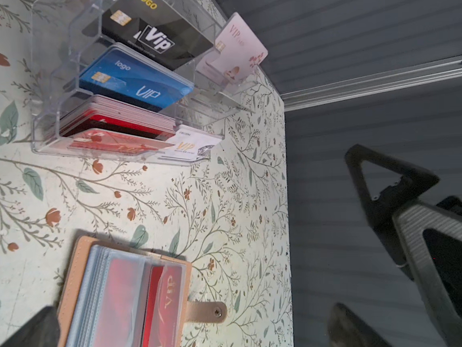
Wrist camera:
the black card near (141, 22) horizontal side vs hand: left
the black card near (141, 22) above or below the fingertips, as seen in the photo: above
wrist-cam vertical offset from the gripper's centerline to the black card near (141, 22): up: 9 centimetres
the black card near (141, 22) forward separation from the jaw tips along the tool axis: 14 centimetres
